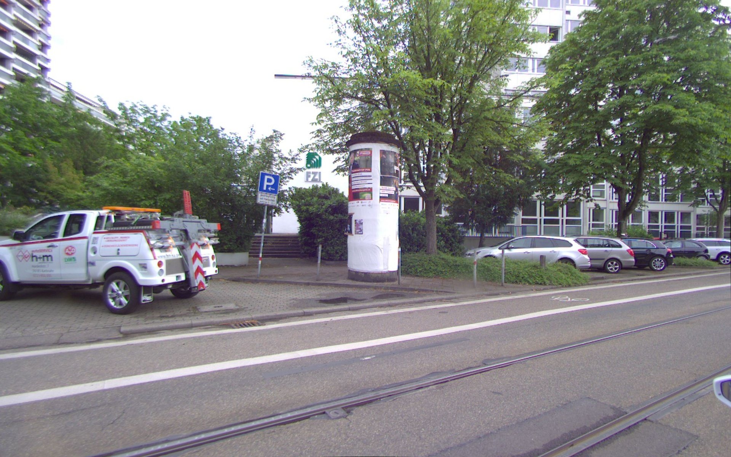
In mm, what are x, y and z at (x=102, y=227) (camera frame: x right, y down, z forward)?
(-4935, -65, 6969)

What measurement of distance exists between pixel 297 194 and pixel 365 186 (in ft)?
17.9

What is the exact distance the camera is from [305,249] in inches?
677

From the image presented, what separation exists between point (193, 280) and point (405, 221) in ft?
38.1

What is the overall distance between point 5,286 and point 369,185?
8.24 m

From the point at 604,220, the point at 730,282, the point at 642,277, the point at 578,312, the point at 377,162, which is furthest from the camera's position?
the point at 604,220

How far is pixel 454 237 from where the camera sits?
1940 cm

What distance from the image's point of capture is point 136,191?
12.1 m

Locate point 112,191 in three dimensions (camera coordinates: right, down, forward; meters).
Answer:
(-8.24, -1.24, 12.06)

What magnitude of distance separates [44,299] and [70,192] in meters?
18.8

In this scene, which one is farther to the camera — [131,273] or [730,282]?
[730,282]

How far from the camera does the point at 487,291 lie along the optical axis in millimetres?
9998

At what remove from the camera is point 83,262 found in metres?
6.99

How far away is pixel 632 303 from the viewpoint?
8.04 metres

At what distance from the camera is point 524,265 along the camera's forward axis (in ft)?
40.2

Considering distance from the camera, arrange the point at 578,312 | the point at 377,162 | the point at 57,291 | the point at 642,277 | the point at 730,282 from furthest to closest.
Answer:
the point at 642,277
the point at 730,282
the point at 377,162
the point at 57,291
the point at 578,312

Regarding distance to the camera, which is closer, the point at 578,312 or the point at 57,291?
the point at 578,312

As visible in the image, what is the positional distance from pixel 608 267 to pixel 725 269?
5536 millimetres

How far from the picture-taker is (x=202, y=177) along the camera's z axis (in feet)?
38.1

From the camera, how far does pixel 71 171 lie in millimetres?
25316

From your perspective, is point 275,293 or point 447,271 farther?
point 447,271

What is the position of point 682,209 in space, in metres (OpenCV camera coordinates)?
(34.17, -2.32, 40.85)

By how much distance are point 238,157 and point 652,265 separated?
18.1 m
